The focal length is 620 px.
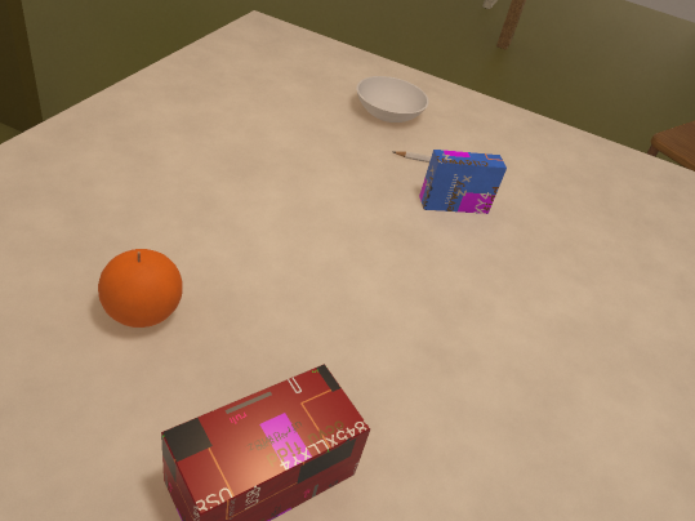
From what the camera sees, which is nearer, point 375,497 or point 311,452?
point 311,452

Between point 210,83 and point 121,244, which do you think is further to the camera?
point 210,83

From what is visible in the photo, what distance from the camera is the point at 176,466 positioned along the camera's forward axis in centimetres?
39.7

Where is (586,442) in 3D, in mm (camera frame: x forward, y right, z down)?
(538, 210, 160)

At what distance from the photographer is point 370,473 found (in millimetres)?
484

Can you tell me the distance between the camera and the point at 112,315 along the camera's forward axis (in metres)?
0.520

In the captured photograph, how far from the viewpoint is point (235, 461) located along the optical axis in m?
0.403

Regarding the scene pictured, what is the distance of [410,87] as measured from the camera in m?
0.919

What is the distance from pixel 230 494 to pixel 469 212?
480 millimetres

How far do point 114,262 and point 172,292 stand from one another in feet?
0.175

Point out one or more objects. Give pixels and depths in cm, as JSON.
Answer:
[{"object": "box", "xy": [261, 457], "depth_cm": 40.8}, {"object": "bowl", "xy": [391, 98], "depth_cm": 92.6}]

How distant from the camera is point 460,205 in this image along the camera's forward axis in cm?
74.9

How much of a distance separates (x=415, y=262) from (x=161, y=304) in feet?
0.916

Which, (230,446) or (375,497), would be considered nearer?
(230,446)

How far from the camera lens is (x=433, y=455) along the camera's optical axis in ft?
1.656

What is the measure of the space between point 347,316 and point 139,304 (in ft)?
0.633

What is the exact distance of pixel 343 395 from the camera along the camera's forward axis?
0.453 metres

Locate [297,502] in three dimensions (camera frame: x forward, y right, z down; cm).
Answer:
(45.0, -3.6, 17.5)
